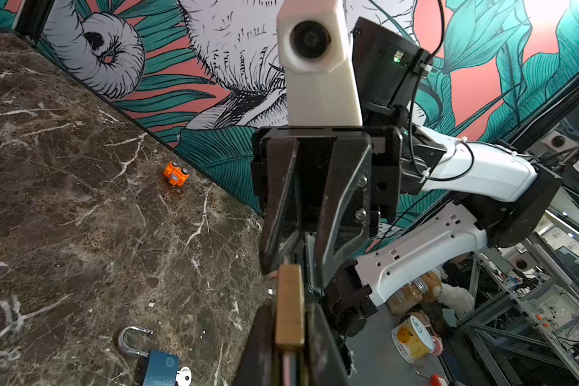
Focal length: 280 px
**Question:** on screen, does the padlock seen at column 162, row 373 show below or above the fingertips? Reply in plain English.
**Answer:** The padlock seen at column 162, row 373 appears below the fingertips in the image.

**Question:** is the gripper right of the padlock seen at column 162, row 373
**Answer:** yes

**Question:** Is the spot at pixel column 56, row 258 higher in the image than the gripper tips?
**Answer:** Yes.

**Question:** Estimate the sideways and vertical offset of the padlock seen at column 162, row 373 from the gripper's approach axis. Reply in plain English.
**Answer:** In the end effector's frame, pointing the fingers straight at the padlock seen at column 162, row 373 calls for a shift of 0.133 meters left and 0.240 meters down.

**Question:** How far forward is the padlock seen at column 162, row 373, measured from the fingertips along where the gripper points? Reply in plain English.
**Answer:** Ignoring sideways offset, the padlock seen at column 162, row 373 is ahead of the fingertips along the gripper's axis by 0.113 meters.

